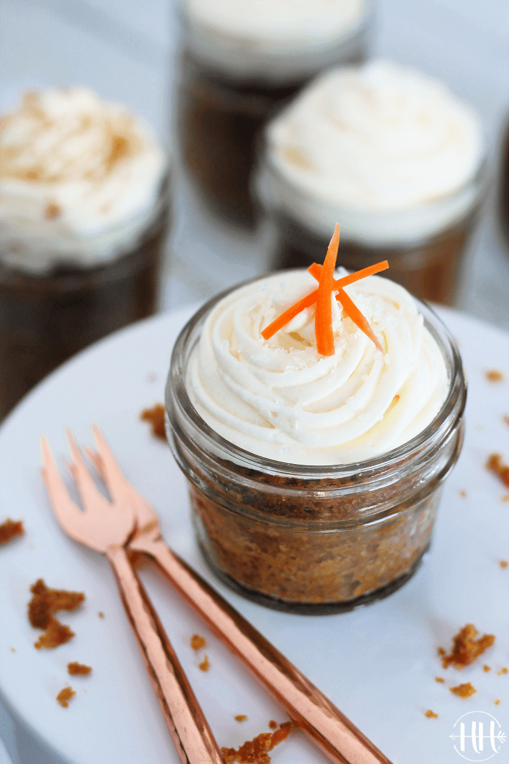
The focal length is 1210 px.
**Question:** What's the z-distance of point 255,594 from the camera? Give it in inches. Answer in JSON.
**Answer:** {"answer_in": 12}

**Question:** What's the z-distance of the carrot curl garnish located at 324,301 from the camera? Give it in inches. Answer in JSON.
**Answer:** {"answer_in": 11}

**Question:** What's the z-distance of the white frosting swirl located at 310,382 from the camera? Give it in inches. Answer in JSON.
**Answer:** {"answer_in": 11}

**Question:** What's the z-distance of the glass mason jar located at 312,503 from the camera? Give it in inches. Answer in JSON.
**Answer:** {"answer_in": 10}

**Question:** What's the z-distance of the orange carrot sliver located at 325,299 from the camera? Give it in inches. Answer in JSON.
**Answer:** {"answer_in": 11}

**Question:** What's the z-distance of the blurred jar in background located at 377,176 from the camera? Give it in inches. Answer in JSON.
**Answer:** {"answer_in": 16}

